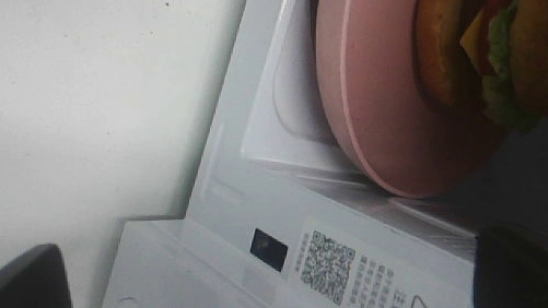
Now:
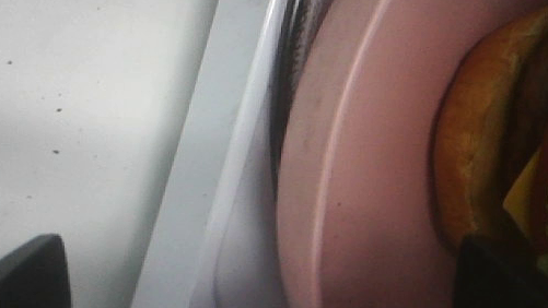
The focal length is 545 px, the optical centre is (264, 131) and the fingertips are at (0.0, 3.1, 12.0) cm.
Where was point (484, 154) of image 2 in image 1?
[449, 16]
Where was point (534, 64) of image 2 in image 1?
out of view
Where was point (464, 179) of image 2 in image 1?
[436, 34]
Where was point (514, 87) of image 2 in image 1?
out of view
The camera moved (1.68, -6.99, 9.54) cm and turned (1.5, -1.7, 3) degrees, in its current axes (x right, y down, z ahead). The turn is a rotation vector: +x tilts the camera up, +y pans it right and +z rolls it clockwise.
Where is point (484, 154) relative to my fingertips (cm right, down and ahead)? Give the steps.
In image 1: (449, 16)
Lens distortion: small
With the camera's turn undone = (449, 16) rotated by (-1.5, 1.7, -3) degrees = (460, 20)
Shift in y = 20 - 154 = -134 px
Pixels from centre = 20 - 131 = -111 px
Depth = (focal length · move down - pixels from centre · move ahead) / shift = (545 · (-6.99) - (-111) · 9.54) / (-134) = (-3809.55 - (-1058.94)) / (-134) = -2750.61 / (-134) = 20.5 cm
Right of the camera = (x - centre x) · depth / focal length = (484 - 264) · 20.5 / 545 = 8.3 cm
Down from the camera = (y - centre y) · depth / focal length = (154 - 131) · 20.5 / 545 = 0.9 cm
From the fingertips = (right, down, depth) - fingertips = (8.3, 0.9, 20.5) - (0.0, 3.1, 12.0) = (8.3, -2.2, 8.5) cm
Between the fingers? no
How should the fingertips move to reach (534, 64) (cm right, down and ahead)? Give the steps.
In image 1: out of view, so can't triangulate
Estimated depth ≈ 19.4 cm
Right of the camera = (x - centre x) · depth / focal length = (534 - 264) · 19.4 / 545 = 9.6 cm
Down from the camera = (y - centre y) · depth / focal length = (64 - 131) · 19.4 / 545 = -2.4 cm
From the fingertips = (right, down, depth) - fingertips = (9.6, -2.4, 19.4) - (0.0, 3.1, 12.0) = (9.6, -5.5, 7.4) cm
Between the fingers? no
